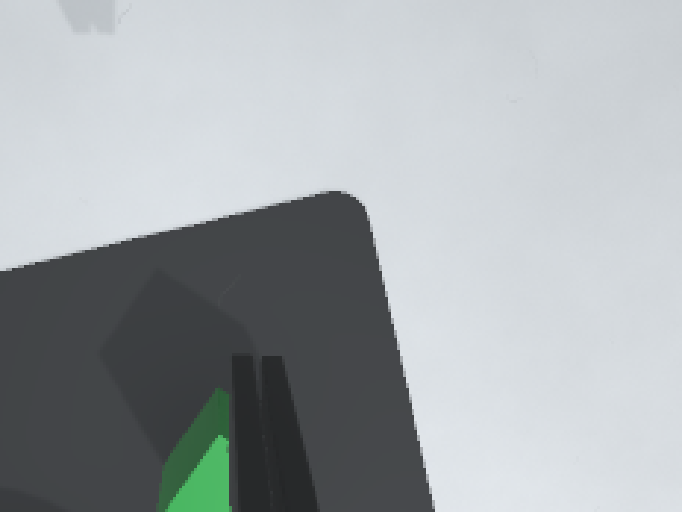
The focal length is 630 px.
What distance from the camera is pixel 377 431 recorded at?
0.229 meters

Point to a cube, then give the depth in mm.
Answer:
[201, 486], 186 mm

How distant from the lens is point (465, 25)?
0.207 m

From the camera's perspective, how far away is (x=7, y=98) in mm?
181

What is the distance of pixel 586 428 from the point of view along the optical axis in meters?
0.245

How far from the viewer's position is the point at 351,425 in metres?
0.227

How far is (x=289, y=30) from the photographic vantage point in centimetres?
19.5
